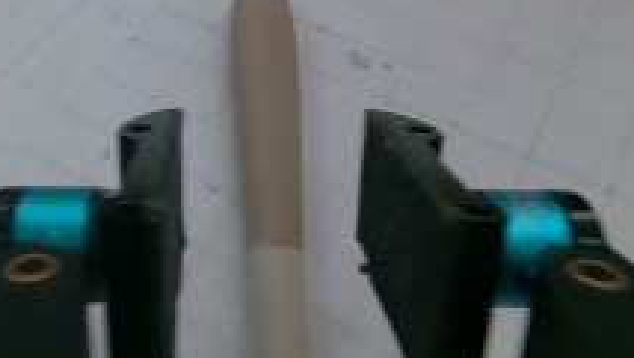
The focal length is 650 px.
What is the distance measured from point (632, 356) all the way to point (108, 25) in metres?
0.219

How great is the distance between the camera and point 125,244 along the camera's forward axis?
0.240 ft

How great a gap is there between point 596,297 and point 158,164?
5.2 centimetres

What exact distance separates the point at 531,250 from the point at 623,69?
0.583ft

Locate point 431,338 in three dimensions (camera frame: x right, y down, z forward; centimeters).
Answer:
(1.4, 2.0, 8.6)

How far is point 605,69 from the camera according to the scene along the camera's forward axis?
0.778 ft

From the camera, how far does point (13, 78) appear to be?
0.222m

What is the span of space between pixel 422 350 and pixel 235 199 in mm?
119

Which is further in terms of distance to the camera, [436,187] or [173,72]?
[173,72]

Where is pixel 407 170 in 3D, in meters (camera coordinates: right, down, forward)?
(0.012, -0.001, 0.093)

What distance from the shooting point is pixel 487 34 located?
244 millimetres

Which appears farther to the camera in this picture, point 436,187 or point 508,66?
point 508,66

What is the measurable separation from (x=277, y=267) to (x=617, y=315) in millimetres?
121

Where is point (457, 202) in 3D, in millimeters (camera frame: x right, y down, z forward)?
(17, 3, 84)

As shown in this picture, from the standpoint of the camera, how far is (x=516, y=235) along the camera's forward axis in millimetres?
85

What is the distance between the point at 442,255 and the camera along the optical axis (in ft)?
0.272

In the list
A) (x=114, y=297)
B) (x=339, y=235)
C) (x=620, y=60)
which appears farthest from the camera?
(x=620, y=60)

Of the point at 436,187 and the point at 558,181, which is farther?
the point at 558,181

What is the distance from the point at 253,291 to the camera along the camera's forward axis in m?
0.183

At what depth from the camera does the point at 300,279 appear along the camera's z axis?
7.29 inches

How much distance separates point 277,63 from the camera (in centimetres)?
21.7

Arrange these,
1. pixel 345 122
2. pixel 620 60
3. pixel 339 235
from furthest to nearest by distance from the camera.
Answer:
pixel 620 60 → pixel 345 122 → pixel 339 235

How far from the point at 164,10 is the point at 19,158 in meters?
0.082
